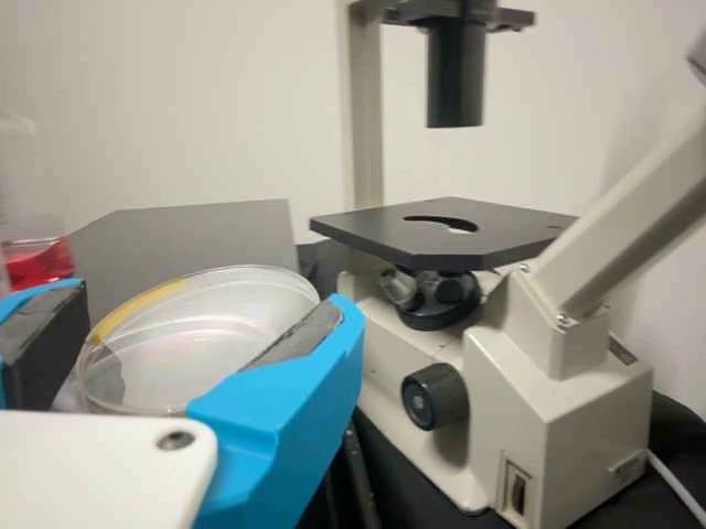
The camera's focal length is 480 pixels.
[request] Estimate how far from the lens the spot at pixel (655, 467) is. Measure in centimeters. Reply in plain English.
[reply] Its depth is about 36.0 centimetres.
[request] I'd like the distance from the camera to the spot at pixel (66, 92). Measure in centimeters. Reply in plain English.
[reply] Approximately 97.9 centimetres.
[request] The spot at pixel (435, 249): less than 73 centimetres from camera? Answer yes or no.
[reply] yes
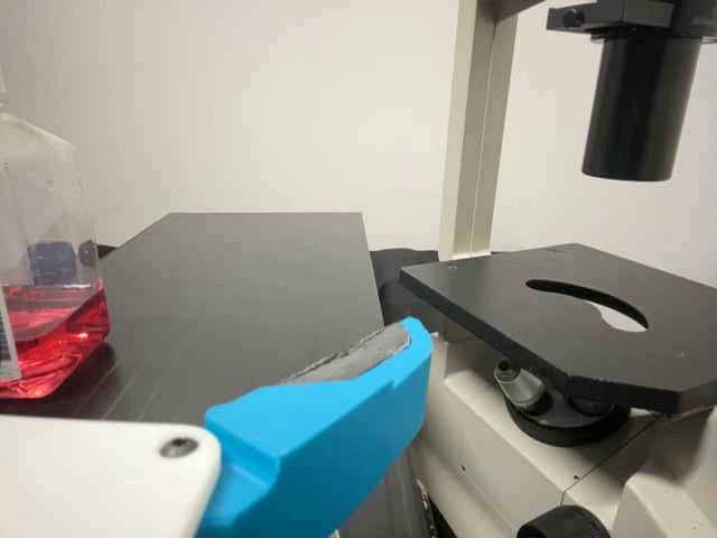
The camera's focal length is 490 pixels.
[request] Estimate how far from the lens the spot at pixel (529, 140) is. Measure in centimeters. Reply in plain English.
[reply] Its depth is about 100.1 centimetres.
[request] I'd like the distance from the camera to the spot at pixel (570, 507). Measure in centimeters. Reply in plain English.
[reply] Approximately 26.8 centimetres.
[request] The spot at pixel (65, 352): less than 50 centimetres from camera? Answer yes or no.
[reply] yes
